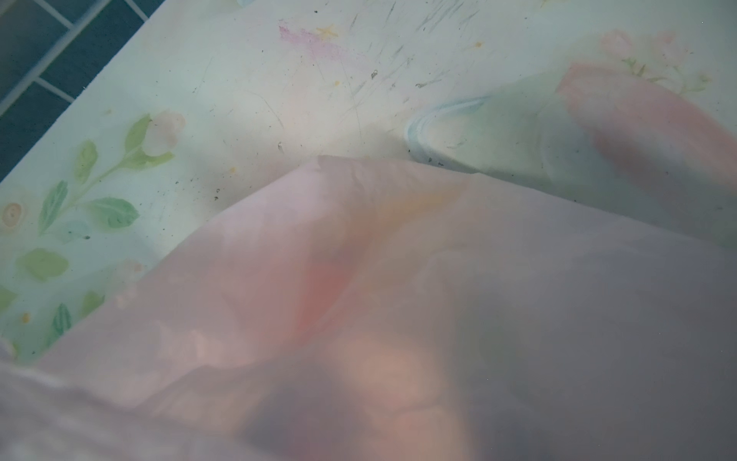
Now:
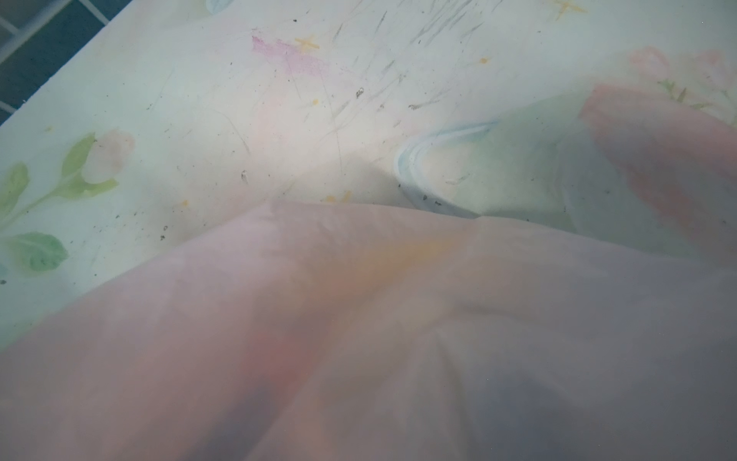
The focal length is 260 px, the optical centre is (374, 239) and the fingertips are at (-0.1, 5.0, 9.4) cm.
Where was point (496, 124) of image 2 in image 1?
[488, 98]
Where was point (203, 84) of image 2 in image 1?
[239, 70]
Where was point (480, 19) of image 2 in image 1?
[475, 8]
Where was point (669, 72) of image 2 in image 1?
[632, 51]
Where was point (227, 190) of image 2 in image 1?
[267, 158]
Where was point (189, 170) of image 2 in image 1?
[234, 143]
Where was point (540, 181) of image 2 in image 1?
[523, 144]
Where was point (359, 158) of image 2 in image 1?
[376, 129]
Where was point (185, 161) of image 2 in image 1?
[229, 136]
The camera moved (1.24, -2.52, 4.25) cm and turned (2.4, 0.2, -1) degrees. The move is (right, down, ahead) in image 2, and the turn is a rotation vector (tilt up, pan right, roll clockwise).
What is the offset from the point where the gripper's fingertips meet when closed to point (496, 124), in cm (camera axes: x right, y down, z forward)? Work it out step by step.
Match in image 1: (488, 98)
Lens distortion: small, but non-square pixels can throw off triangulation
Depth by eye ≈ 17.7 cm
Right of the camera ≈ 8.3 cm
Down from the camera ≈ -7.4 cm
Offset = (right, down, depth) - fingertips = (8.3, -7.4, 17.7) - (-0.1, 5.0, 9.4) = (8.4, -12.4, 8.3) cm
Between the fingers? no
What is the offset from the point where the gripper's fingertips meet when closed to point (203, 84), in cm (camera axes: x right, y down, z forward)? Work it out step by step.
Match in image 1: (239, 70)
Lens distortion: small
With the camera's turn undone = (239, 70) rotated by (-2.4, -0.2, 1) degrees = (244, 83)
Shift in x = 244 - 203 = 41 px
Pixels from centre = 244 - 374 = -130 px
Depth = (focal length × move right - pixels from centre × move ahead) / shift = (260 × 1.24 - (-130) × 4.25) / 41 = (322.4 - (-552.5)) / 41 = 874.9 / 41 = 21.3 cm
Right of the camera ≈ -14.1 cm
Down from the camera ≈ -12.0 cm
Offset = (right, down, depth) - fingertips = (-14.1, -12.0, 21.3) - (-0.1, 5.0, 9.4) = (-14.0, -17.0, 11.9) cm
Between the fingers? no
